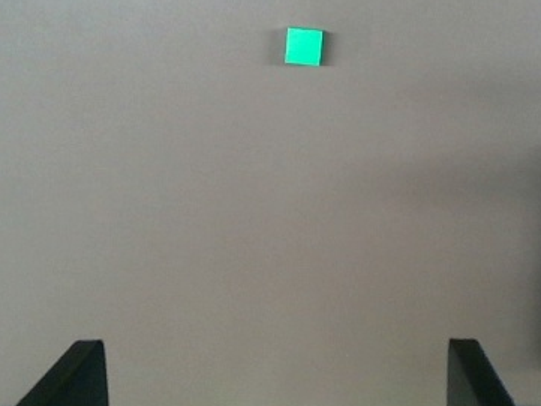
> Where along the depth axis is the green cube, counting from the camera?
About 22.8 inches.
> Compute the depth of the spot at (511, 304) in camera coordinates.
It's roughly 26.1 inches from the lens.
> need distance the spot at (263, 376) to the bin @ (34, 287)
I'd need a view that shows the bin, and this one doesn't.
